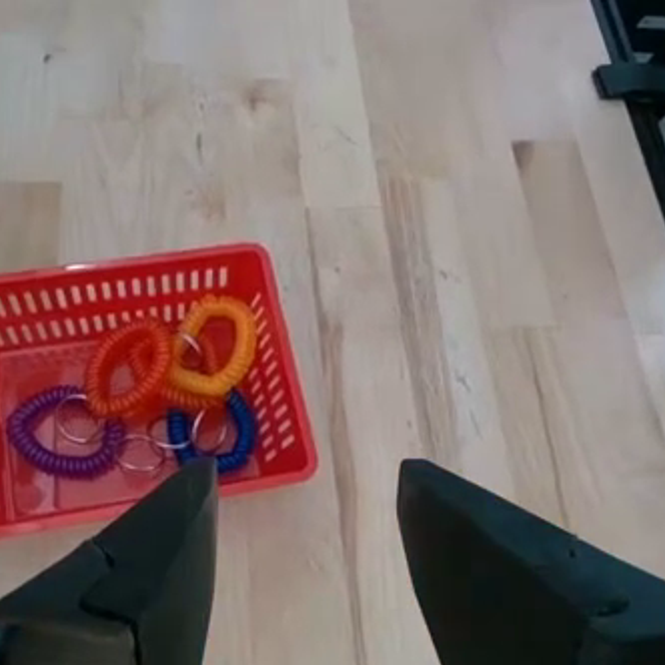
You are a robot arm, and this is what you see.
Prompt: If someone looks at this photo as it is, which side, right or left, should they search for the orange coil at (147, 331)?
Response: Left

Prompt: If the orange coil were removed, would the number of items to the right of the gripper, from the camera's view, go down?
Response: No

